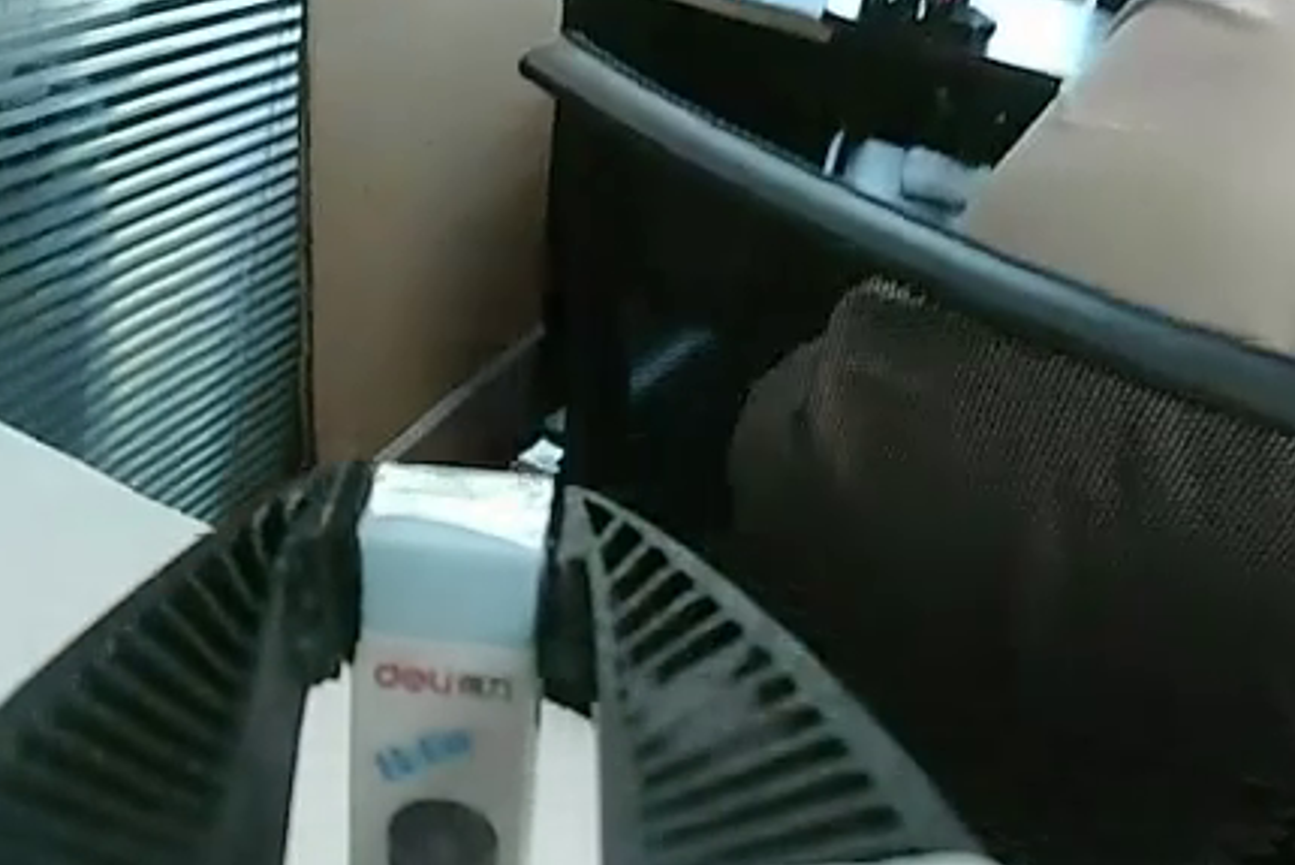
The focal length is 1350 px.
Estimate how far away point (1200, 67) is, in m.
0.593
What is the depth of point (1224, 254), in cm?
55.8
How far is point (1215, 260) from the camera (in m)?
0.561
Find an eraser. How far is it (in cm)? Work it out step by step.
Location: (447, 761)
Endpoints: (352, 765), (535, 768)
Size in the image = √((535 − 352)² + (768 − 765)²) = 183 px
Real size ≈ 1.8 cm
Distance = focal length × real size ÷ size in the image = 1350 × 1.8 ÷ 183 = 13.3 cm
